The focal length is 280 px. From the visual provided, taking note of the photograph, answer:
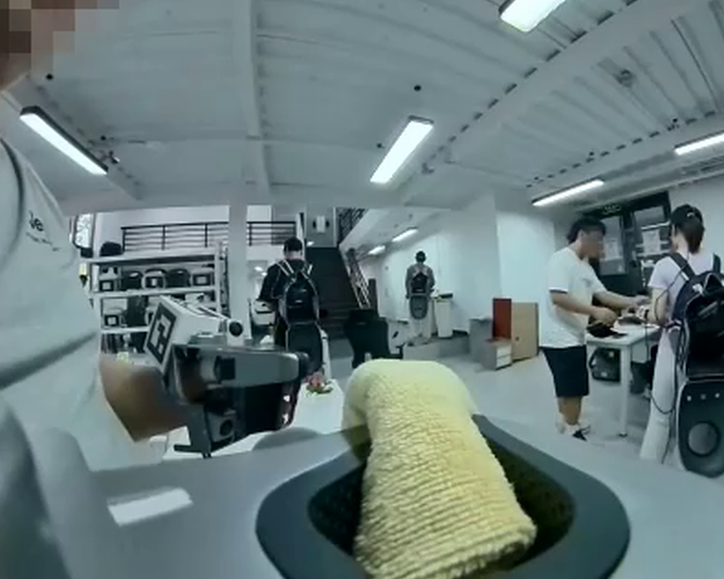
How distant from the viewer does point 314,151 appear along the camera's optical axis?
3.032 m

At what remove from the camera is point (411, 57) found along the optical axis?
5.248ft

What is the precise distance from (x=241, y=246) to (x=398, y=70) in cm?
304.7

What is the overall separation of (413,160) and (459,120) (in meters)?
0.947

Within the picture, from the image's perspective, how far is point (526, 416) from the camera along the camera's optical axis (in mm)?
1994

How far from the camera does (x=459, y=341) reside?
455.7cm

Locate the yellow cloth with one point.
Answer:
(426, 495)

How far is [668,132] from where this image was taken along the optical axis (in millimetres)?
1578

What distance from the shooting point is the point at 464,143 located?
8.262ft

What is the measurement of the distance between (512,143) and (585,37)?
1.620 meters

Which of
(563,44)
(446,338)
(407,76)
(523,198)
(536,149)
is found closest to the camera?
(563,44)

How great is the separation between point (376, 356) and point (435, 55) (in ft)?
9.039

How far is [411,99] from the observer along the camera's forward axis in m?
2.084

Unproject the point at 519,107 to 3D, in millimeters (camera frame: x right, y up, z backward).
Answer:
(1177, 1511, -1738)

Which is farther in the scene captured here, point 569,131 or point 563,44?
point 569,131

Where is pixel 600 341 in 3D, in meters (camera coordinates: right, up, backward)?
(1.607, -0.389, -1.430)

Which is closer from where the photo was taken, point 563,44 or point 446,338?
point 563,44

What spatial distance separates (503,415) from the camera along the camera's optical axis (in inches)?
84.25
